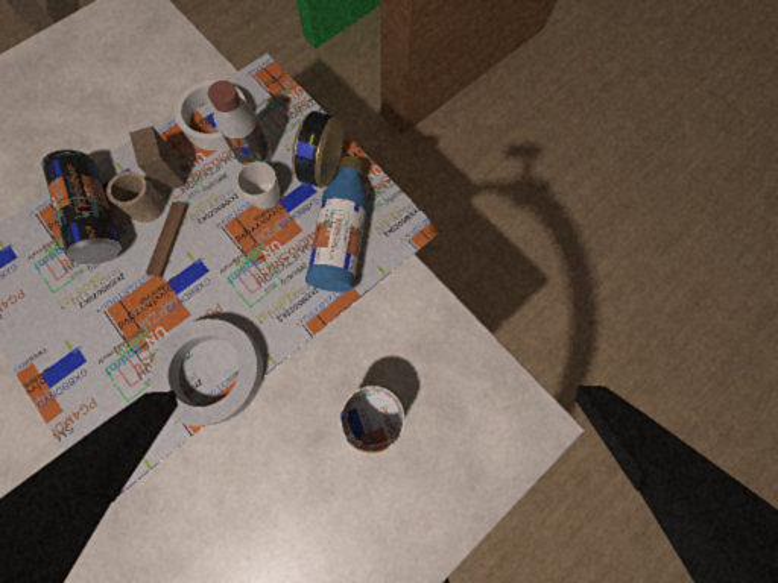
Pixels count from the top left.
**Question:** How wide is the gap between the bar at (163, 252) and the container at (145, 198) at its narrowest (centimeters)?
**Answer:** 1.1

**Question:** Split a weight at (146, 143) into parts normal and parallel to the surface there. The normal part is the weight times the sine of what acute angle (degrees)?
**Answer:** 89

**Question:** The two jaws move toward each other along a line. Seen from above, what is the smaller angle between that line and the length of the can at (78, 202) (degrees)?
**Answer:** 66

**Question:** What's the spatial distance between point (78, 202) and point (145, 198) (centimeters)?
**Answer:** 6.9

